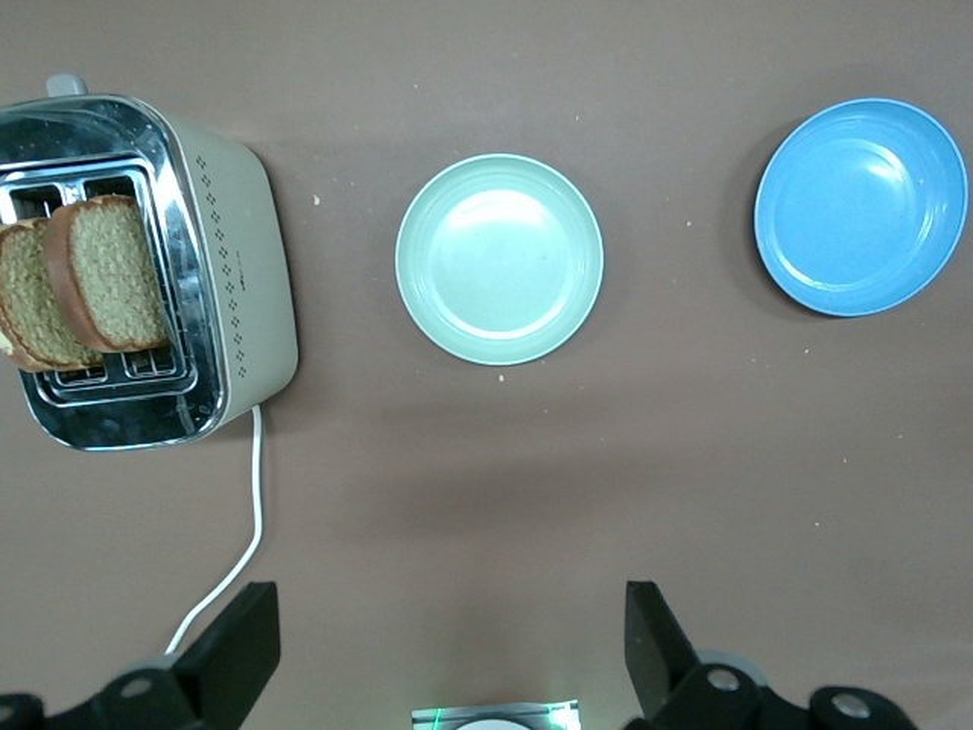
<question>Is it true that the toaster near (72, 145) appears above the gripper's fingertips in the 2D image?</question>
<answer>Yes.</answer>
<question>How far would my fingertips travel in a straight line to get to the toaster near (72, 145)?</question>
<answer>I'd put it at 41.6 cm.</answer>
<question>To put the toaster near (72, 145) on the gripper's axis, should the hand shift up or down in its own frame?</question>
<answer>You'd move up.</answer>
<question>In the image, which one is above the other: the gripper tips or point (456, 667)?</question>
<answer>In the image, the gripper tips are above point (456, 667).</answer>
